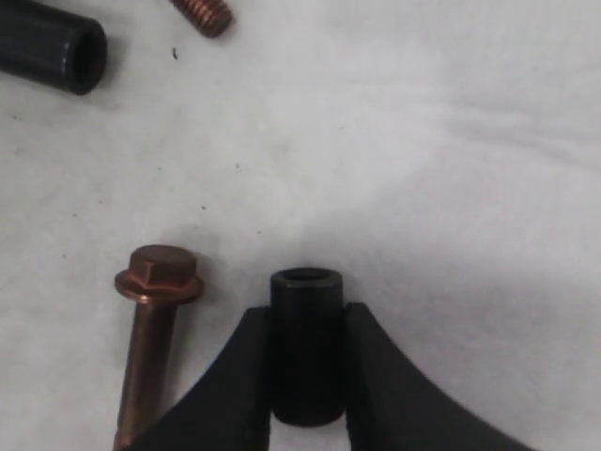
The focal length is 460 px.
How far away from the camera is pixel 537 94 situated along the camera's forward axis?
106mm

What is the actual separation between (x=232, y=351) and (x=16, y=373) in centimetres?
6.6

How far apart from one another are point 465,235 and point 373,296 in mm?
26

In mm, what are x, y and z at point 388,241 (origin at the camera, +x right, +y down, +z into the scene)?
(20, 8, 111)

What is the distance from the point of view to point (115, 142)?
0.108m

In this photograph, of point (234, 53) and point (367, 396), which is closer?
point (367, 396)

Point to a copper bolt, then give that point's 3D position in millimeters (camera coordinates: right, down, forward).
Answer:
(152, 329), at (-34, 28, 104)

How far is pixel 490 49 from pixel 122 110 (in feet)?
0.278

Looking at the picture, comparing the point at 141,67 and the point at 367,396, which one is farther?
the point at 141,67

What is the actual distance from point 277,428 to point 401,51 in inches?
3.78

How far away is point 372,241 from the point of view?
0.111 metres

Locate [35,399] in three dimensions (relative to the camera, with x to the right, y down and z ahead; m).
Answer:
(-0.067, 0.048, 0.116)

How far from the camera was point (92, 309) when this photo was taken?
0.372 ft

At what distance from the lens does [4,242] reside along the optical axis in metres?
0.111

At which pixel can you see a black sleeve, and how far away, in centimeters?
(307, 287), 9.8 centimeters

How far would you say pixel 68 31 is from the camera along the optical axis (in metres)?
0.097

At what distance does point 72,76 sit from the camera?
9.9 cm

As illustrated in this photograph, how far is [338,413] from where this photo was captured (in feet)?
0.333
